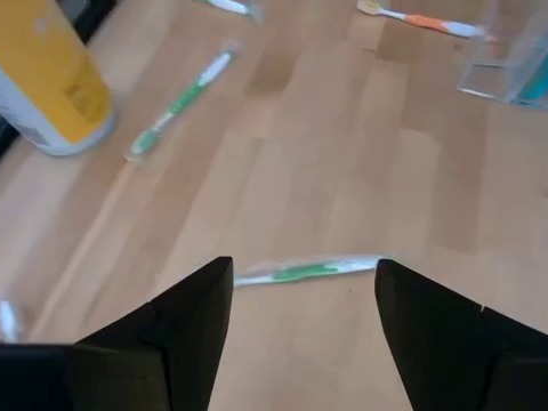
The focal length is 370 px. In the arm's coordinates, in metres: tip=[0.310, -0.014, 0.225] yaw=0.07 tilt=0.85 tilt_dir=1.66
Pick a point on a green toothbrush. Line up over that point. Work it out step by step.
Green toothbrush: at (305, 271)
Spot straight below the gripper: (287, 363)
Error right in the image ≈ 0.019 m
Error up in the image ≈ 0.080 m
Image right, in the arm's axes = (cos(yaw), sin(yaw)) = (cos(0.07), sin(0.07)) = (0.998, 0.070)
Image up, in the arm's axes = (-sin(yaw), cos(yaw)) = (-0.070, 0.998)
Move = error right × image right + error up × image up = 0.019 × (0.998, 0.070) + 0.080 × (-0.070, 0.998) = (0.013, 0.081) m
New position = tip + move = (0.310, -0.014) + (0.013, 0.081) = (0.323, 0.067) m
Length of the move = √(0.013² + 0.081²) = 0.082 m
Lined up before moving (within 0.02 m)? 0.082 ≥ 0.02, so no
